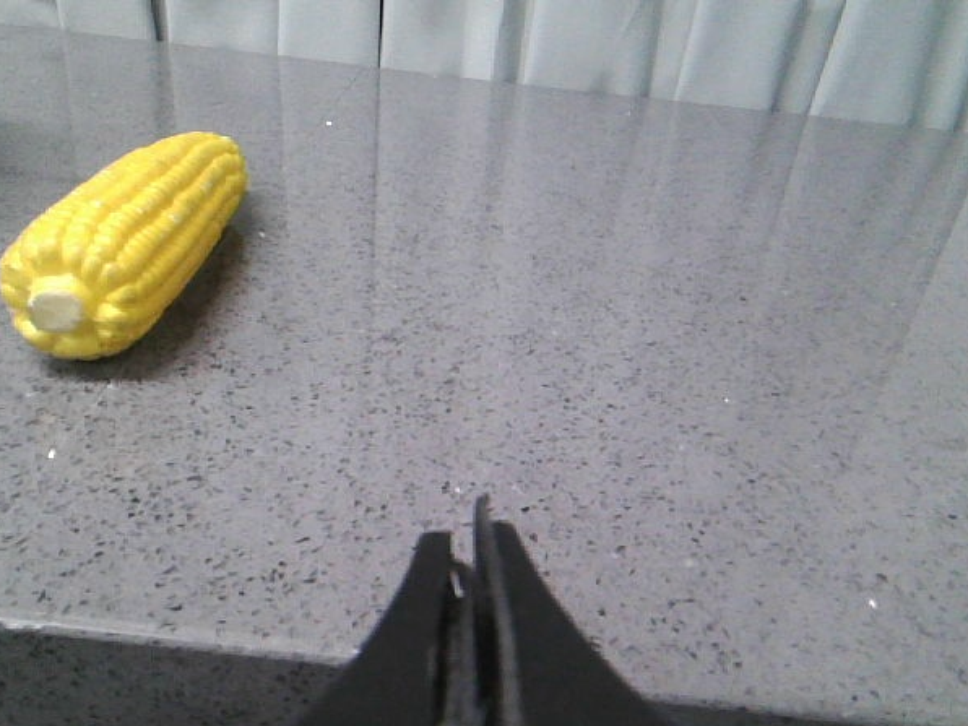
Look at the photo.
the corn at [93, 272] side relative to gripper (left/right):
Left.
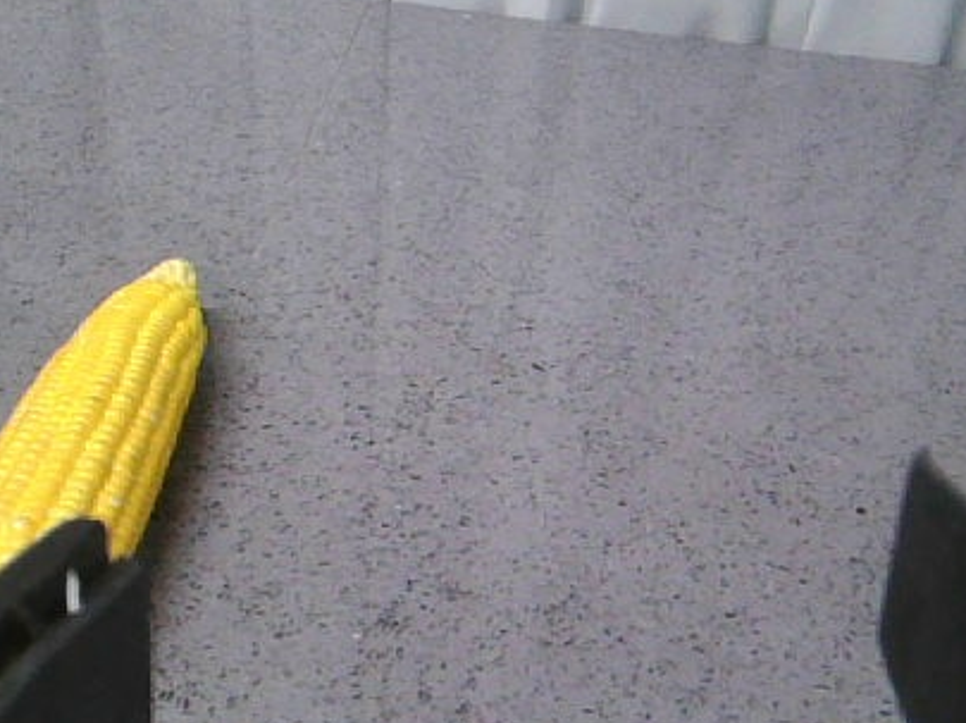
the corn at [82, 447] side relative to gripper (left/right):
Left.
